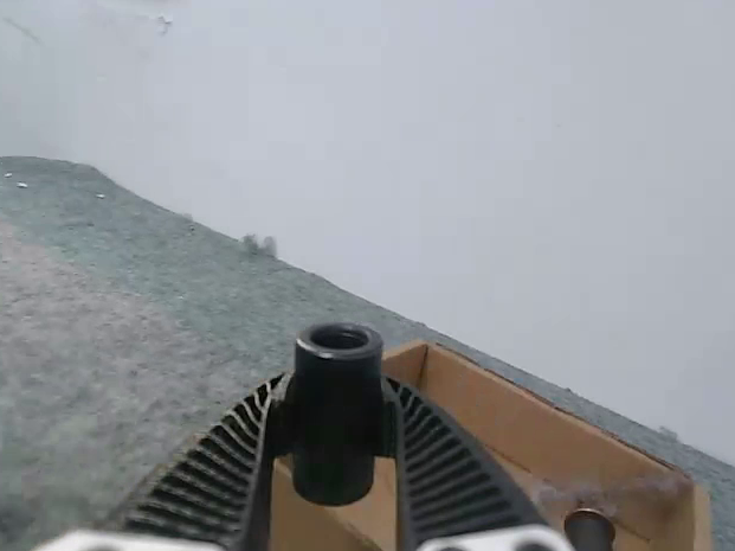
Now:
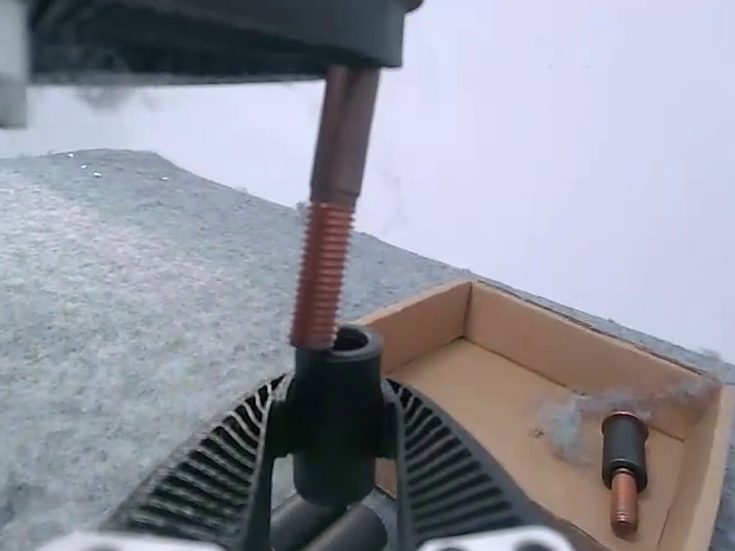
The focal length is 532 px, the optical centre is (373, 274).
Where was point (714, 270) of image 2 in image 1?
[675, 347]
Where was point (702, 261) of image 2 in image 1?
[663, 336]
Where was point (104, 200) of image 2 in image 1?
[26, 215]
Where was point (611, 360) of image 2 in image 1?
[576, 445]
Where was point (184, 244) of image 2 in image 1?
[110, 273]
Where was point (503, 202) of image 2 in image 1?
[464, 256]
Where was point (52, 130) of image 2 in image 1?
out of view
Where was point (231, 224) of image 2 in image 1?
[168, 254]
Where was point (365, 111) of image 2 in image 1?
moved
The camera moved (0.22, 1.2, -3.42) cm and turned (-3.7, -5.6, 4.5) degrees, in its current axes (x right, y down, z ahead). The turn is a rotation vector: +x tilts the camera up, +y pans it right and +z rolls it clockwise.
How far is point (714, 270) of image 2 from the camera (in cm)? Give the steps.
Match in image 1: (675, 347)
Lens distortion: small
Corrected for the turn = (675, 347) rotated by (3.7, 5.6, -4.5) degrees = (750, 288)
Disparity in x = 750 - 714 = 36 px
Pixels from centre = 750 - 373 = 377 px
Depth = (focal length * move right - pixels from centre * move ahead) / disparity = (532 * 0.22 - 377 * (-3.42)) / 36 = (117.04 - (-1289.34)) / 36 = 1406.38 / 36 = 39.1 cm
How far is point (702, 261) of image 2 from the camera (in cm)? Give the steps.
Match in image 1: (663, 336)
Lens distortion: small
Corrected for the turn = (663, 336) rotated by (3.7, 5.6, -4.5) degrees = (736, 278)
Disparity in x = 736 - 702 = 34 px
Pixels from centre = 736 - 373 = 363 px
Depth = (focal length * move right - pixels from centre * move ahead) / disparity = (532 * 0.22 - 363 * (-3.42)) / 34 = (117.04 - (-1241.46)) / 34 = 1358.5 / 34 = 40.0 cm
